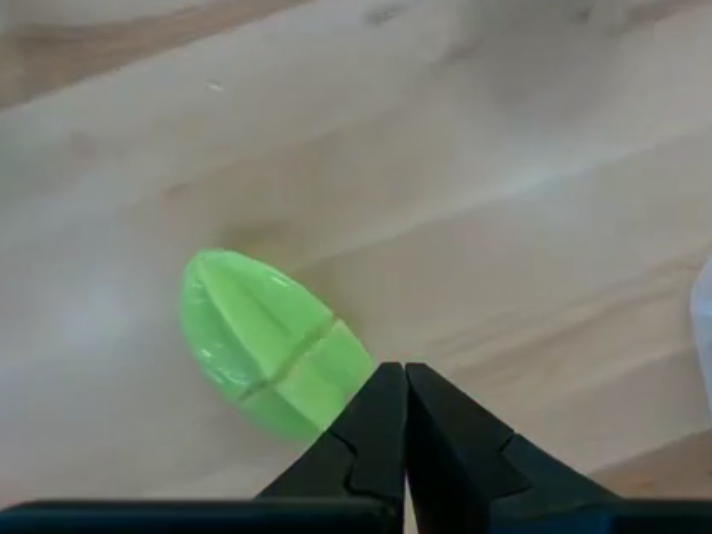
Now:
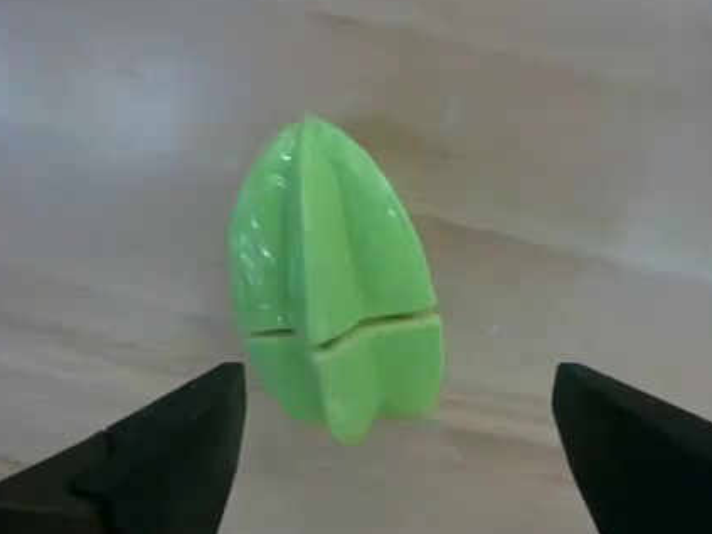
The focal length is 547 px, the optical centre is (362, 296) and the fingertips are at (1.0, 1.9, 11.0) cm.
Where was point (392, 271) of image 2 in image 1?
[291, 308]
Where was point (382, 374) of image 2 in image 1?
[327, 375]
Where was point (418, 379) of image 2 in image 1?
[351, 367]
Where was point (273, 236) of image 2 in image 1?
[213, 332]
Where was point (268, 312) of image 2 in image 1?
[236, 378]
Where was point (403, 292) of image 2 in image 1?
[306, 320]
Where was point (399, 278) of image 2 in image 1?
[299, 313]
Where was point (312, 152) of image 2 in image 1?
[207, 271]
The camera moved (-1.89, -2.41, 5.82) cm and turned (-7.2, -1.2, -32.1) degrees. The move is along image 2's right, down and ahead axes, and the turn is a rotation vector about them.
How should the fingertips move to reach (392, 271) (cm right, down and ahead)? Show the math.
Match in image 1: (291, 308)
Lens distortion: small
Without the rotation = (291, 308) rotated by (7.2, 1.2, 32.1) degrees = (325, 206)
Parallax in x = 325 − 392 = -67 px
Pixels from centre = 325 − 362 = -37 px
Depth = (focal length × move right − pixels from centre × move ahead) / parallax = (547 × (-1.89) − (-37) × 5.82) / (-67) = (-1033.83 − (-215.34)) / (-67) = -818.49 / (-67) = 12.2 cm
Right of the camera = (x − centre x) × depth / focal length = (392 − 362) × 12.2 / 547 = 0.7 cm
Down from the camera = (y − centre y) × depth / focal length = (271 − 296) × 12.2 / 547 = -0.6 cm
From the fingertips = (right, down, depth) − fingertips = (0.7, -0.6, 12.2) − (1.0, 1.9, 11.0) = (-0.3, -2.5, 1.2) cm
Would closing now pinch that exact spot? no
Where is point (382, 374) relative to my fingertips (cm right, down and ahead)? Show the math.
Match in image 1: (327, 375)
Lens distortion: small
Without the rotation = (327, 375) rotated by (7.2, 1.2, 32.1) degrees = (321, 282)
Parallax in y = 282 − 374 = -92 px
Pixels from centre = 282 − 296 = -14 px
Depth = (focal length × move down − pixels from centre × move ahead) / parallax = (547 × (-2.41) − (-14) × 5.82) / (-92) = (-1318.27 − (-81.48)) / (-92) = -1236.79 / (-92) = 13.4 cm
Right of the camera = (x − centre x) × depth / focal length = (382 − 362) × 13.4 / 547 = 0.5 cm
Down from the camera = (y − centre y) × depth / focal length = (374 − 296) × 13.4 / 547 = 1.9 cm
From the fingertips = (right, down, depth) − fingertips = (0.5, 1.9, 13.4) − (1.0, 1.9, 11.0) = (-0.5, 0.0, 2.4) cm
Would closing now pinch that exact spot? no
